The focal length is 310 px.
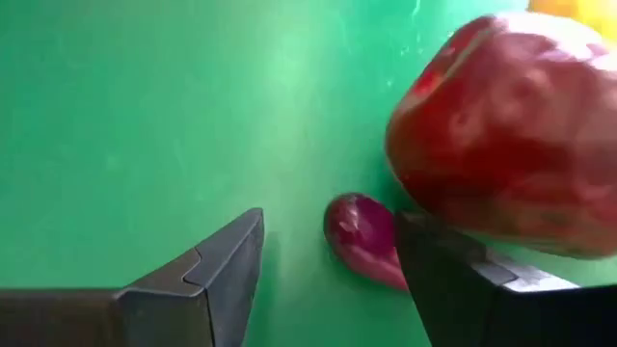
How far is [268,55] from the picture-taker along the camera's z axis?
0.543ft

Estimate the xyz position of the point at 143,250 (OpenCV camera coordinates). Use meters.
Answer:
(-0.065, 0.030, 0.123)

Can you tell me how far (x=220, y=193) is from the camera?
0.134 meters

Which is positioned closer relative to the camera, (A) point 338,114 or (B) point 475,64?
(B) point 475,64

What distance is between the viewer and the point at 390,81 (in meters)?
0.163

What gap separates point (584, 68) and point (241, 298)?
0.103 meters

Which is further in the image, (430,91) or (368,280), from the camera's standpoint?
(368,280)

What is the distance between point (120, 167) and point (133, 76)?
0.164ft

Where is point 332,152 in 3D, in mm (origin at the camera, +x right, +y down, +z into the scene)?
(11, -10, 145)

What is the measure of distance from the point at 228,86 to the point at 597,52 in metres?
0.138

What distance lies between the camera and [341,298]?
0.394ft

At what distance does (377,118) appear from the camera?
0.154 meters

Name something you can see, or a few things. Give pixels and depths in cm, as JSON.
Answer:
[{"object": "small dark-red fruit", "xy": [362, 239], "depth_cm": 12.0}, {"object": "big red apple", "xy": [510, 135], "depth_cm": 8.0}]

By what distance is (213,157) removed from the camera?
0.460 ft

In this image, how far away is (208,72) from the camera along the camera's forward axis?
159 millimetres

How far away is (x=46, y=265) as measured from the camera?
118 millimetres

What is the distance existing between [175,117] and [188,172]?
0.098ft

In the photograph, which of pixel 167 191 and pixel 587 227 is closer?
pixel 587 227
